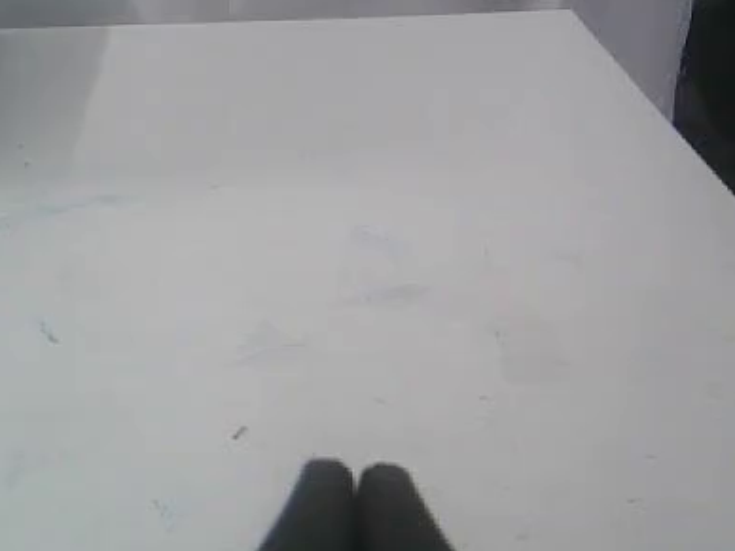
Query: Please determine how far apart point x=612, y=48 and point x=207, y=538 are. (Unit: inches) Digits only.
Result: 25.3
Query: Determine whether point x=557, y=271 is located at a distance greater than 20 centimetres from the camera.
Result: Yep.
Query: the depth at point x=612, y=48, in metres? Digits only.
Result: 0.827
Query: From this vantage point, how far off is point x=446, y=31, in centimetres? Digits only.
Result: 72.0
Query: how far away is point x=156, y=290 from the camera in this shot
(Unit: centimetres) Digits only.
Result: 44.1
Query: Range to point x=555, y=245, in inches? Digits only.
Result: 18.6
